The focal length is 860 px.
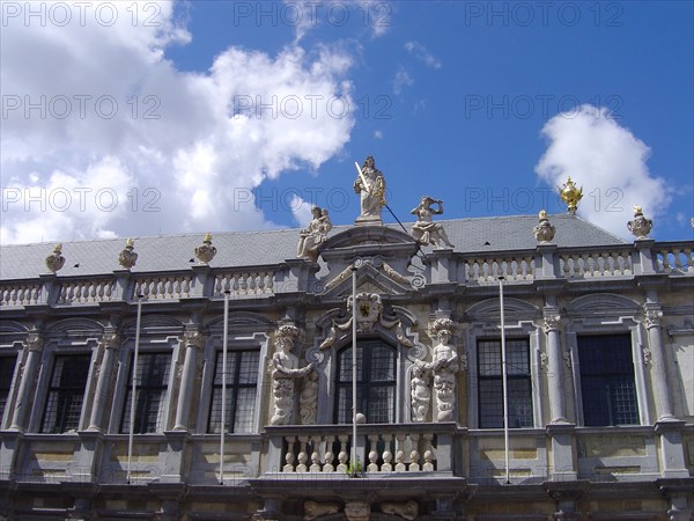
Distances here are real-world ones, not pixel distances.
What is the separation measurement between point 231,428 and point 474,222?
8.95 m

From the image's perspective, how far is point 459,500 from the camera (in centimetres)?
1736

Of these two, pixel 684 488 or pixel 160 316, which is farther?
pixel 160 316

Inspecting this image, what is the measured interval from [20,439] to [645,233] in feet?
50.3

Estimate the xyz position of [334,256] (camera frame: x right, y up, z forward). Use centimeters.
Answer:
(-30, 10, 2086)

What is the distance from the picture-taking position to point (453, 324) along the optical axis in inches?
757

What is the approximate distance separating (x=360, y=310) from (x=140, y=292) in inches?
224

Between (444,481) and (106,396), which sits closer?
(444,481)

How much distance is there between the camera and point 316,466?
17719 mm

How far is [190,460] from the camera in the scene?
19.2m

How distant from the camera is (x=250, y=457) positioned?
62.1 feet

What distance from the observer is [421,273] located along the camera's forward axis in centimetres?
2038

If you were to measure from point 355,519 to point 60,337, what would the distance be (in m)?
9.05

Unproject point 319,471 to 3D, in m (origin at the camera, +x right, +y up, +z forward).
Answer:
(-0.56, -4.35, 17.66)

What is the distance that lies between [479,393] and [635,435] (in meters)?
3.32

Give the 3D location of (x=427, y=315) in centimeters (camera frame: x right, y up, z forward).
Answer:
(185, -127, 1973)

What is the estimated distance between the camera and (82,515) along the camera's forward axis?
18.9 meters

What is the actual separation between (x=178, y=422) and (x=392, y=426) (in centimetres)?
510

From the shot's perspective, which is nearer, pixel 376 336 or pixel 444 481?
pixel 444 481

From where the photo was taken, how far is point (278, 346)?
19906mm

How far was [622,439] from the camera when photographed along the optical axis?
17.6 meters
